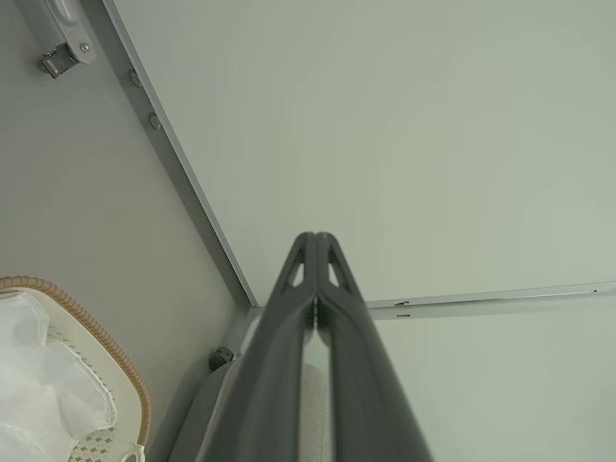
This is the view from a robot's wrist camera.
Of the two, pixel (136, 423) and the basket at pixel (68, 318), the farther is pixel (136, 423).
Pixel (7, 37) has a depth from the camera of 45.7 centimetres.
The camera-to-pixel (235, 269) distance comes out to 88.6 centimetres.
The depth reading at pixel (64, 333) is 38.7 centimetres.
